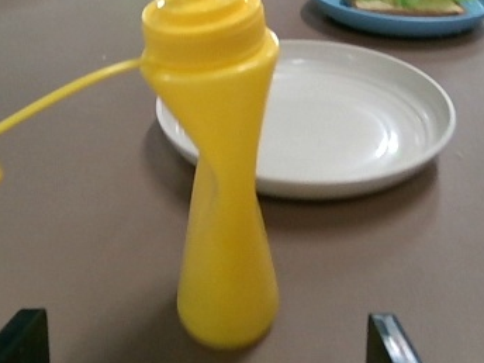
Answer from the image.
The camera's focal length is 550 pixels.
Of the beige-white plate seen at column 355, row 120 and the blue plate seen at column 380, row 24, the one the claw is nearest to is the beige-white plate.
Aiming the end effector at the mustard squeeze bottle seen at column 211, row 49 requires, in the camera image, a move up.
